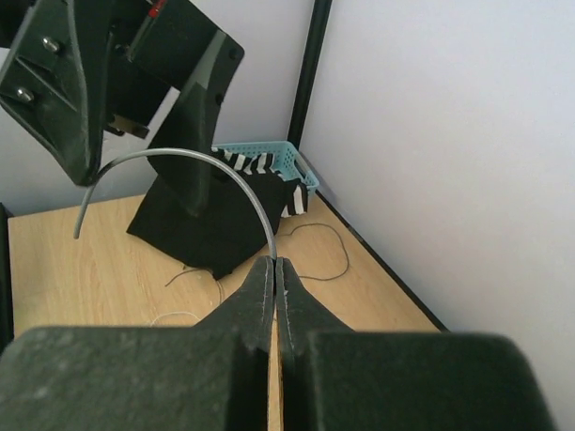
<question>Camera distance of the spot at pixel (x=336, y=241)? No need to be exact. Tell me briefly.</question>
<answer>Around 88 centimetres.</answer>
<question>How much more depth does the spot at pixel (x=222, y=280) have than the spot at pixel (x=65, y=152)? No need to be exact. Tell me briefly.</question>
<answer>The spot at pixel (x=222, y=280) is 56 centimetres farther back.</answer>
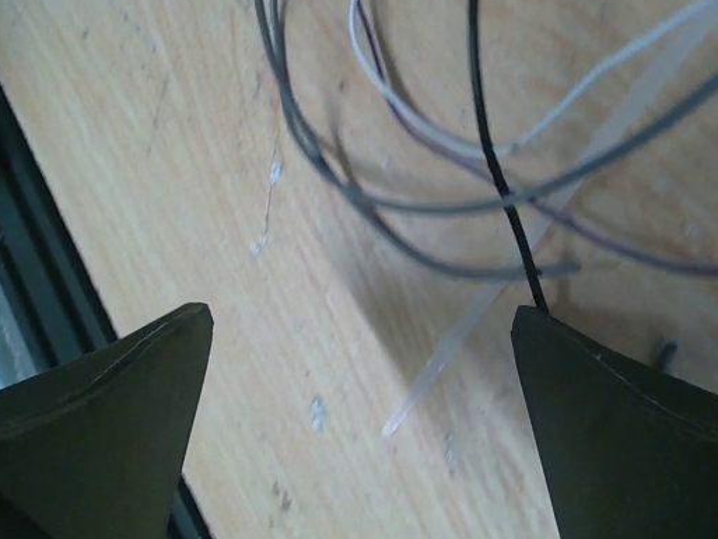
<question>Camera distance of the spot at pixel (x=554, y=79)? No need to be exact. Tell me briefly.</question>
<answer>Around 15 centimetres.</answer>
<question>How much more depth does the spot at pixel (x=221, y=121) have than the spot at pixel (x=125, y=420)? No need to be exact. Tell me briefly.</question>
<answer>The spot at pixel (x=221, y=121) is 11 centimetres farther back.</answer>
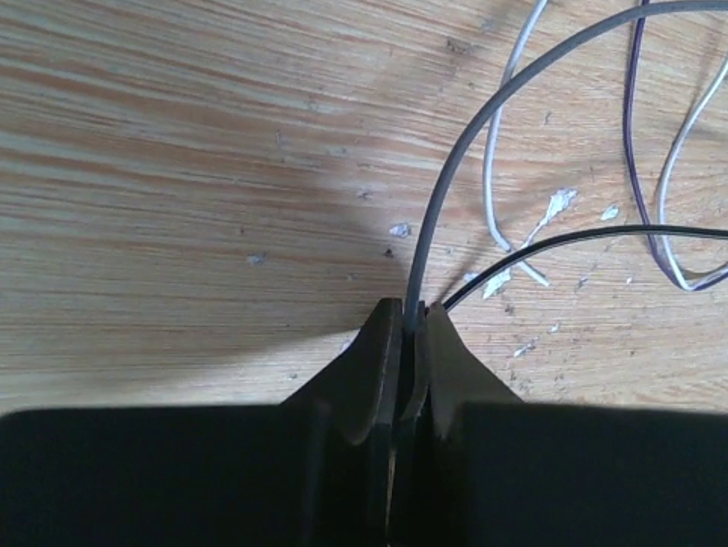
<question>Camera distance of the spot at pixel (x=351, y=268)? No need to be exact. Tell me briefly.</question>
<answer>Around 14 centimetres.</answer>
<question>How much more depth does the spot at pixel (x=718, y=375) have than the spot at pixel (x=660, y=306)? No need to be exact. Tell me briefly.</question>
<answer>The spot at pixel (x=718, y=375) is 5 centimetres farther back.</answer>
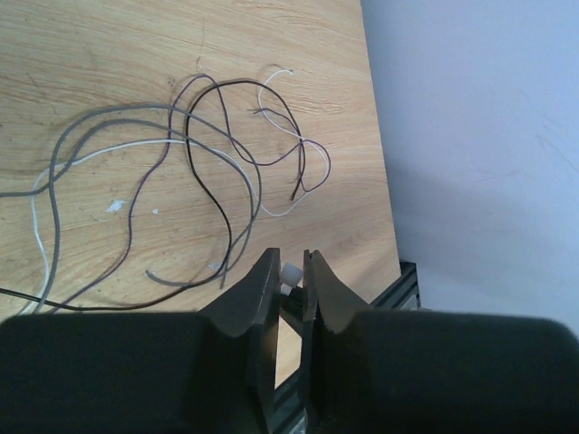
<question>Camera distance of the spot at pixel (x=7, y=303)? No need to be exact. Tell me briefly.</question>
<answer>Around 23 centimetres.</answer>
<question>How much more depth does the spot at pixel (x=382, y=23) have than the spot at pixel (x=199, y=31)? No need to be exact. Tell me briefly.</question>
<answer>The spot at pixel (x=382, y=23) is 33 centimetres farther back.</answer>
